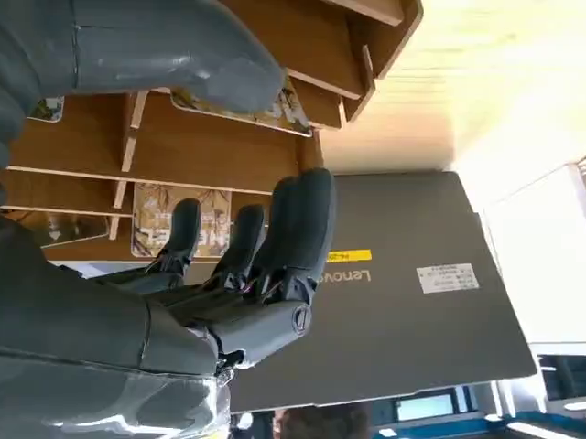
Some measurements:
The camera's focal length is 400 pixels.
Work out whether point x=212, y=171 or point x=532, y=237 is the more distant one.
point x=532, y=237
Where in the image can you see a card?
x=154, y=218
